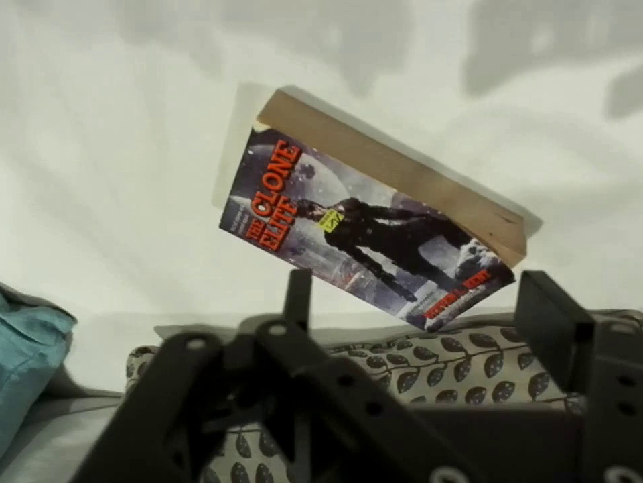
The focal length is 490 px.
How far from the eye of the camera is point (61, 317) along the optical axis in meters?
0.480

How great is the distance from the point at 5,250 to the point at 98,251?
10.2cm

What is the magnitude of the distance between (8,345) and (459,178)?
45.4cm

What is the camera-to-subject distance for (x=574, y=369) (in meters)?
0.129

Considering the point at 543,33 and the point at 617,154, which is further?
the point at 617,154

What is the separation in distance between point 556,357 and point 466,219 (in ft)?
0.449

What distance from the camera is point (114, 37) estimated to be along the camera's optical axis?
289mm

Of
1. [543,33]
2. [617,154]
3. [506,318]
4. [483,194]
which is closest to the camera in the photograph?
[543,33]

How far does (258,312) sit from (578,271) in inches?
9.52

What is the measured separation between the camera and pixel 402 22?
245 mm

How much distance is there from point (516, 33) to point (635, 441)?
21.1cm

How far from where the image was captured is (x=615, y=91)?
9.49 inches

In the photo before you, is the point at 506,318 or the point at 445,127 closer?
the point at 445,127

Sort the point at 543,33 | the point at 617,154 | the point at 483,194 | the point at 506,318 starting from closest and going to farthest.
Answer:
the point at 543,33 → the point at 617,154 → the point at 483,194 → the point at 506,318

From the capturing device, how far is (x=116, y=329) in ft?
1.568

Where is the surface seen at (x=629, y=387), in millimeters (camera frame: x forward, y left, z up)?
(92, -57, -27)

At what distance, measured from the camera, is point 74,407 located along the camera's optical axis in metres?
0.558

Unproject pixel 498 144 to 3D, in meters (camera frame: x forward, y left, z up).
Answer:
(0.271, -0.098, 0.053)

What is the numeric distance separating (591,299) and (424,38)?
20.1cm

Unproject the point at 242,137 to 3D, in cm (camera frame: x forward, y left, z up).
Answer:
(31.0, 5.0, 6.5)

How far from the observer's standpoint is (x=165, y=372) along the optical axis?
0.103 meters

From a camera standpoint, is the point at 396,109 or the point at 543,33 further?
the point at 396,109

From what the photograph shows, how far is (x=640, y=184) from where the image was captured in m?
0.266
